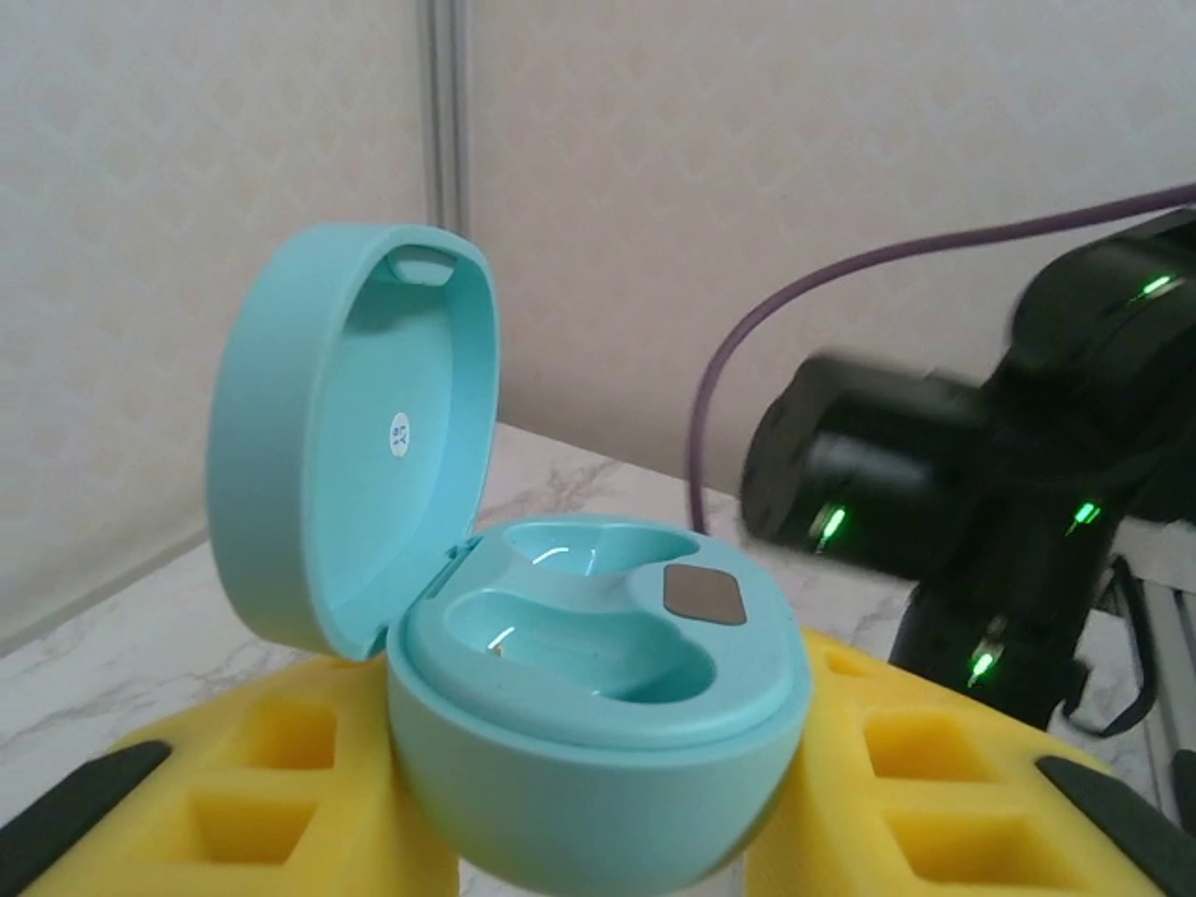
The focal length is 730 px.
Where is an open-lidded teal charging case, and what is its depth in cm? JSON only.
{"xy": [598, 729], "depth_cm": 5.3}
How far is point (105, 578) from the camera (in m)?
0.58
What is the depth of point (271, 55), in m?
0.58
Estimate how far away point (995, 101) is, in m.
0.55
